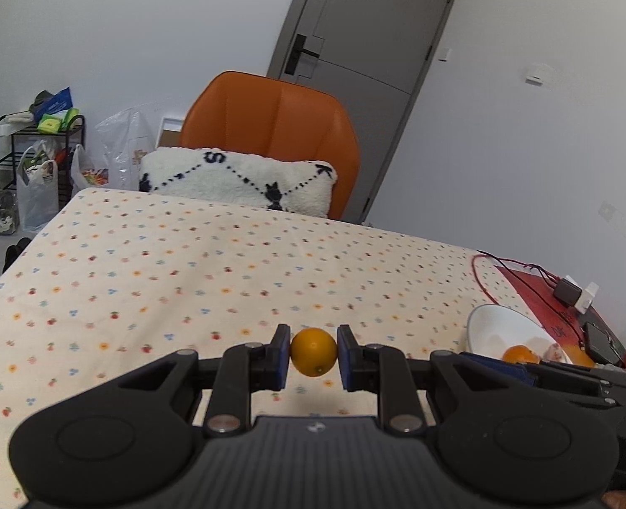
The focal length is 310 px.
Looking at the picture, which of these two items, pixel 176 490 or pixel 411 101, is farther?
pixel 411 101

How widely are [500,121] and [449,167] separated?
36.9 centimetres

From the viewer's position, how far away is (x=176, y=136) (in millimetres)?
1462

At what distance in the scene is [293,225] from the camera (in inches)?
16.46

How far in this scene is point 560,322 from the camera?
1.505 ft

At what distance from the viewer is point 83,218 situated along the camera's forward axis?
0.937 ft

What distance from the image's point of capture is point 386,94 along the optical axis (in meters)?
1.64

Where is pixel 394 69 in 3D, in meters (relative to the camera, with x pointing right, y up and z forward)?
(0.477, 1.084, 1.548)

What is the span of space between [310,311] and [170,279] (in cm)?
13.4

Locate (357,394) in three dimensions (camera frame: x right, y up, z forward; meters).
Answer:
(0.035, -0.110, 0.225)

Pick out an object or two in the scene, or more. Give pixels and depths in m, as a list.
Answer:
- flowery cloth-covered table (194,272): 0.281 m
- small round orange fruit (313,352): 0.132 m

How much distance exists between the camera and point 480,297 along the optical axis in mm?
419

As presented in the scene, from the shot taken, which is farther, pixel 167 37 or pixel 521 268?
pixel 167 37

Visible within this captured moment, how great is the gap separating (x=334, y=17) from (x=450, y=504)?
6.008 ft

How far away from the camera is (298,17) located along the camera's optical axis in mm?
1284

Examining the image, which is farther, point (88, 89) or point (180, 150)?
point (88, 89)

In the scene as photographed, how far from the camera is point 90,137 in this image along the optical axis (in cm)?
137.6

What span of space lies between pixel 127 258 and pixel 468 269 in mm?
501
